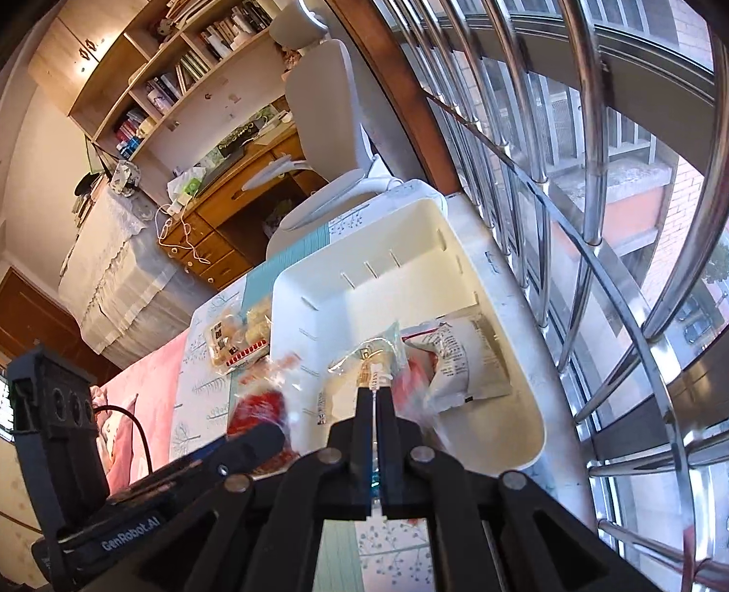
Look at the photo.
Q1. So how far away from us is the surface at (198,421) in this picture?
A1. 478 millimetres

Q2. Distance of the surface at (345,193) from the lens?
A2. 667 millimetres

Q3. Checking: how far is the surface at (263,177) from my camera right now?
A3. 1063 millimetres

Q4. How far away does the surface at (331,143) sit from the point where this was shot?
A4. 849 millimetres

Q5. Figure out whether the surface at (147,253) or the surface at (506,292) is nearer the camera.
A5. the surface at (506,292)

Q6. Where along the depth axis is the surface at (286,323), counting from the camera?
A6. 389 millimetres

Q7. Judging from the image, how far is the surface at (147,253) from the surface at (263,177)?
A7. 909 millimetres

